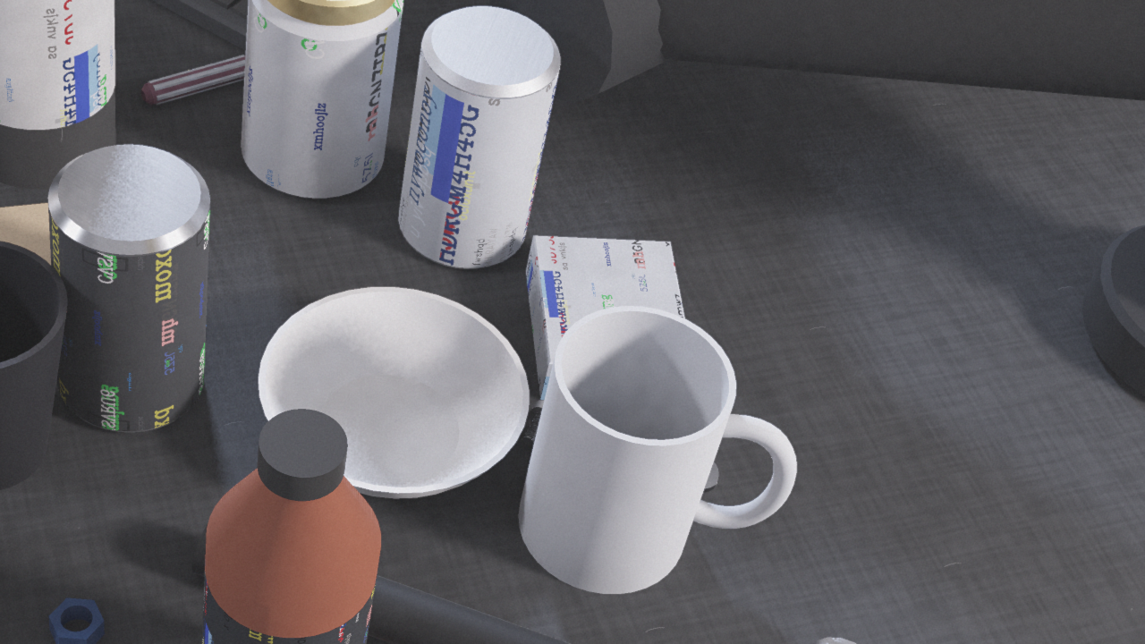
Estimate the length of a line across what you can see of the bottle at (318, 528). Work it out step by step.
Physical size: about 6.1 cm
Endpoints: (208, 524), (379, 531)
Size in the image = sqrt((379 - 208)^2 + (531 - 524)^2) = 171 px
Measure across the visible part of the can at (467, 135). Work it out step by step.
Physical size: about 6.5 cm
Endpoints: (411, 124), (542, 151)
Size in the image = sqrt((542 - 411)^2 + (151 - 124)^2) = 134 px
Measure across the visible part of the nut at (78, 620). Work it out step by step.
Physical size: about 2.1 cm
Endpoints: (49, 620), (103, 620)
Size in the image = 103 - 49 = 54 px
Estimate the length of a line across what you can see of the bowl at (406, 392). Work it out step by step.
Physical size: about 11.8 cm
Endpoints: (302, 309), (494, 463)
Size in the image = sqrt((494 - 302)^2 + (463 - 309)^2) = 246 px
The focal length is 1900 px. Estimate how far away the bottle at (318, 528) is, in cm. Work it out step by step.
Distance = focal length * physical size / size in the image = 1900 * 6.1 / 171 = 67.8 cm
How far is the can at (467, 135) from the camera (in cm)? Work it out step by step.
Distance = focal length * physical size / size in the image = 1900 * 6.5 / 134 = 92.2 cm
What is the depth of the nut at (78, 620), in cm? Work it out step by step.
Distance = focal length * physical size / size in the image = 1900 * 2.1 / 54 = 73.9 cm
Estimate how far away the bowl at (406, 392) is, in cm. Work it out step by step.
Distance = focal length * physical size / size in the image = 1900 * 11.8 / 246 = 91.1 cm
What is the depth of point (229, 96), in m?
1.022
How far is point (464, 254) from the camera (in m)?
0.949
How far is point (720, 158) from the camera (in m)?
1.053
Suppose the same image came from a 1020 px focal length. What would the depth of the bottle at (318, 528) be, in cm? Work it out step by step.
Distance = focal length * physical size / size in the image = 1020 * 6.1 / 171 = 36.4 cm
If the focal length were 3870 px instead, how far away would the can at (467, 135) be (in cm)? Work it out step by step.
Distance = focal length * physical size / size in the image = 3870 * 6.5 / 134 = 187.7 cm
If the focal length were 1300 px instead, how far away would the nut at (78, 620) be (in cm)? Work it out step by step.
Distance = focal length * physical size / size in the image = 1300 * 2.1 / 54 = 50.6 cm
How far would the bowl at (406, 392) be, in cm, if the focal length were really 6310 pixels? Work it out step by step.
Distance = focal length * physical size / size in the image = 6310 * 11.8 / 246 = 302.7 cm
